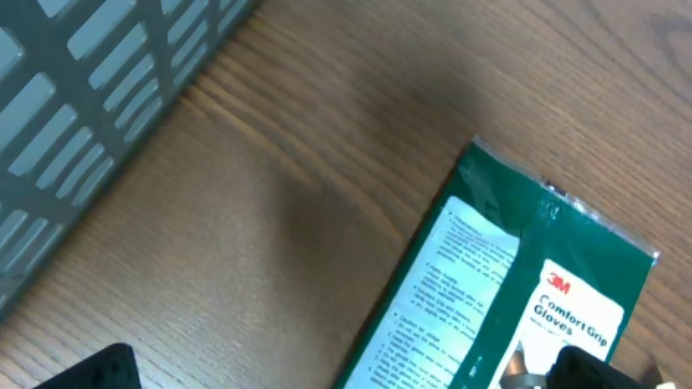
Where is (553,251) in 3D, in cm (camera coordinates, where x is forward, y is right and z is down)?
(29.2, 12.7, 3.5)

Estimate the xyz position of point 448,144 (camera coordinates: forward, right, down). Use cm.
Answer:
(30.9, 6.6, -3.2)

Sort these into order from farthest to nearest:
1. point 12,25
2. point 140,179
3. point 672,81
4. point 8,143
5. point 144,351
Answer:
point 672,81, point 140,179, point 144,351, point 8,143, point 12,25

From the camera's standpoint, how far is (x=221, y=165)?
280mm

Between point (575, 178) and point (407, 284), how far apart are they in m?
0.143

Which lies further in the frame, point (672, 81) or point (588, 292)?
point (672, 81)

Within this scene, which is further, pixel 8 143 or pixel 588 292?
pixel 588 292

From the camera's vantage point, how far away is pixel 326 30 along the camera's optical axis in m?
0.314

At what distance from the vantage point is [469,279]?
0.901 feet

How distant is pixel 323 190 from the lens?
0.943 ft

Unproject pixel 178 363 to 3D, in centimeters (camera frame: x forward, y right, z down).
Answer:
(25.0, -8.9, 9.0)

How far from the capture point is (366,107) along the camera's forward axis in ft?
1.002

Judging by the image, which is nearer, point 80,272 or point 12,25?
point 12,25

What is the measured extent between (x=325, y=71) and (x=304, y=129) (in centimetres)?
4.3

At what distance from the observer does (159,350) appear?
25.0 centimetres

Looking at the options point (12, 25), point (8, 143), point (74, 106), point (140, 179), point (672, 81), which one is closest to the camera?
point (12, 25)

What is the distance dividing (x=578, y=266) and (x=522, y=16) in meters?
0.180

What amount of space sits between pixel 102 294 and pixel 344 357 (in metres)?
0.136

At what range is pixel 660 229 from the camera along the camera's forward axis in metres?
0.323

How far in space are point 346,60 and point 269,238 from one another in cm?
12.6

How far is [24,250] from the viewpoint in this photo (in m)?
0.187

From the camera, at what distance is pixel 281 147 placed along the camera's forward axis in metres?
0.289

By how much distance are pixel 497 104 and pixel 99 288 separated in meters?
0.269
